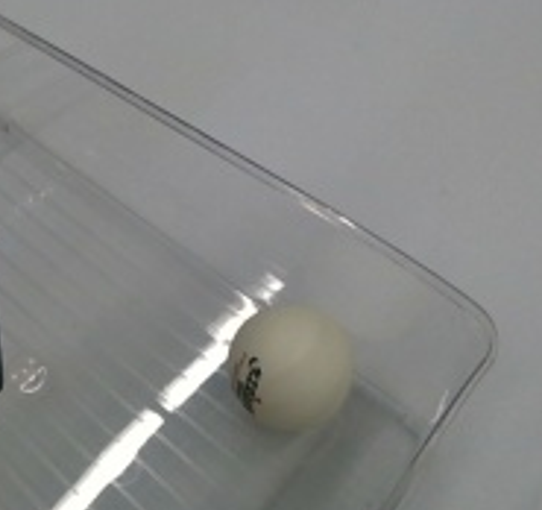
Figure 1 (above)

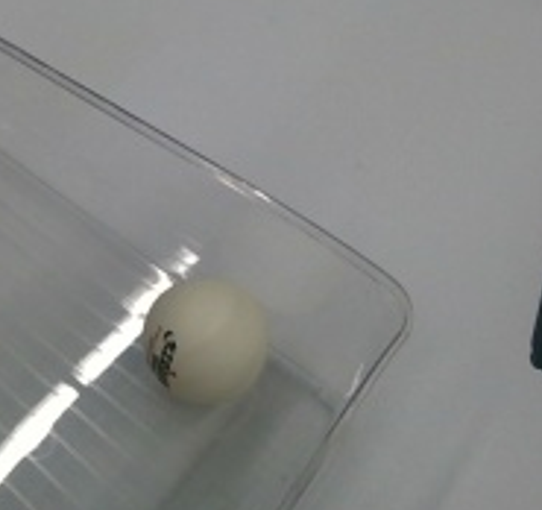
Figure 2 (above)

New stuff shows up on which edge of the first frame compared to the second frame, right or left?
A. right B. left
B

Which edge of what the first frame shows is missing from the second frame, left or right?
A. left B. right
A

